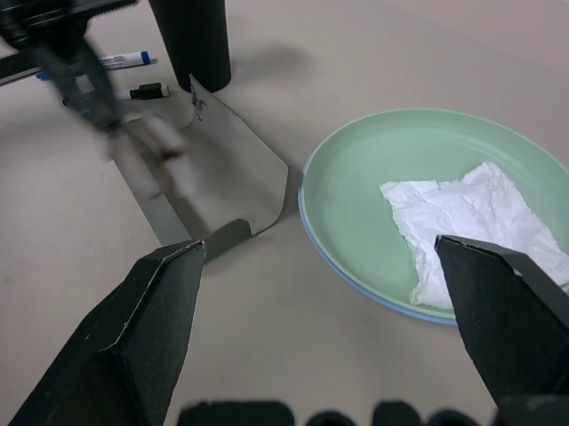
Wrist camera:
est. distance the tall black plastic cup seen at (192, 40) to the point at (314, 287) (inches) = 10.5
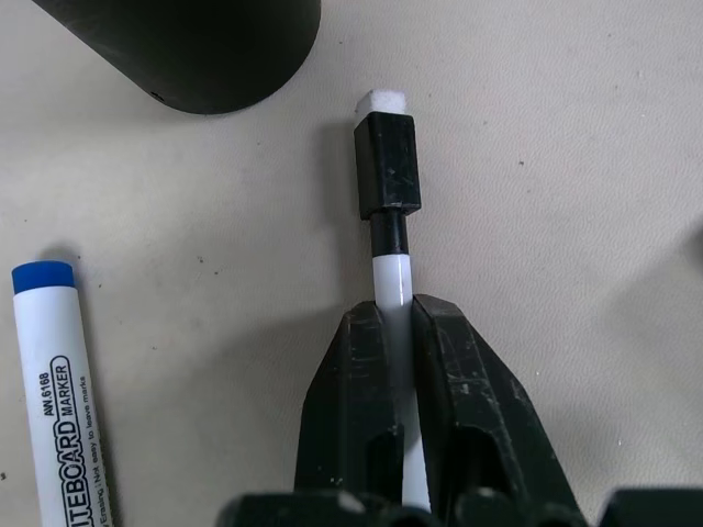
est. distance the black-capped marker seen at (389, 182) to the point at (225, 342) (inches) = 2.3
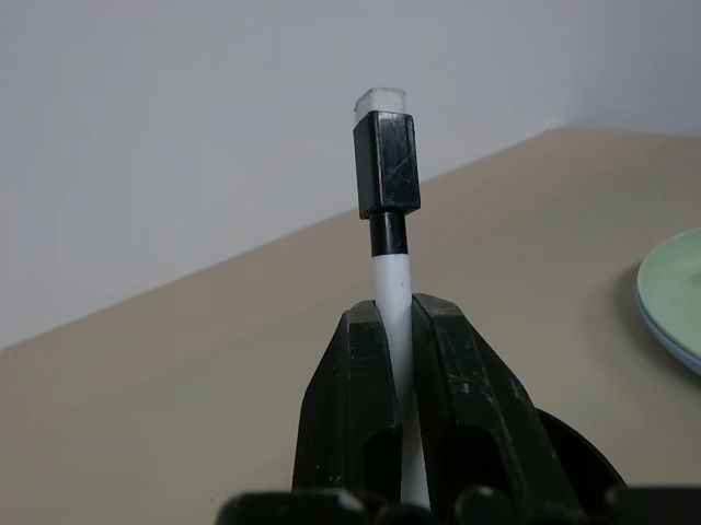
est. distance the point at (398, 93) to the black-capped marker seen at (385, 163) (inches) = 0.7
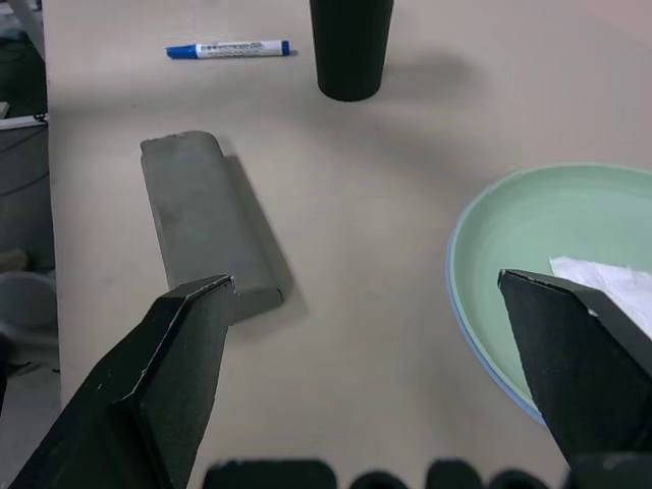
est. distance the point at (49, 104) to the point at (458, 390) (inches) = 18.0
